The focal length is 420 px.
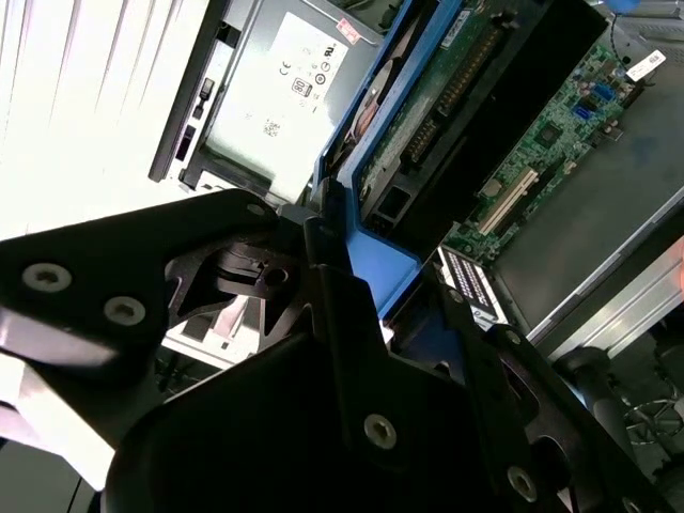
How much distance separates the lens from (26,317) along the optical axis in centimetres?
6.1

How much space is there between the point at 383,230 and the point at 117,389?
91 mm

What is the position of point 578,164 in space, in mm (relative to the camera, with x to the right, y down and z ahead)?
(251, -95, 443)

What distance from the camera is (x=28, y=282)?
2.54 inches

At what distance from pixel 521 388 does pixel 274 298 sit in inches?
2.75

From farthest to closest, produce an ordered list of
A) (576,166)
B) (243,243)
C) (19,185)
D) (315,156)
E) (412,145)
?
(19,185)
(576,166)
(315,156)
(412,145)
(243,243)

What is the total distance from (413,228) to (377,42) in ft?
0.571

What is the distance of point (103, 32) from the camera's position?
0.396 metres

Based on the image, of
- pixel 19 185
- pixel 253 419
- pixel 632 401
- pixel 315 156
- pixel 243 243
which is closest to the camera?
pixel 253 419

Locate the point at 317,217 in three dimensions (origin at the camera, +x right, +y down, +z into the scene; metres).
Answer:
(-0.007, -0.011, 0.123)

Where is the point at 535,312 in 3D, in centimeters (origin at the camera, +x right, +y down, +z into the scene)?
(17.4, 5.2, 37.6)

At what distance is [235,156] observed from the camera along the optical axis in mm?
297

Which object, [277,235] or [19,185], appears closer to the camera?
[277,235]

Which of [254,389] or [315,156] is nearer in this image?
[254,389]

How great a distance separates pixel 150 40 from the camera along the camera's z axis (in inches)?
15.73

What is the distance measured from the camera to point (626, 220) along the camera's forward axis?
0.332 meters

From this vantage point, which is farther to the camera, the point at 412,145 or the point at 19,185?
the point at 19,185

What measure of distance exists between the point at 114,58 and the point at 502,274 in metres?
0.457

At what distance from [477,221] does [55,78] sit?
46.1 cm

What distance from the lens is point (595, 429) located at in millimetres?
100

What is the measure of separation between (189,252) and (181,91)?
8.37 inches

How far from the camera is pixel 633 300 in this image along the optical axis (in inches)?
21.81

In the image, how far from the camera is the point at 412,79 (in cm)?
14.8
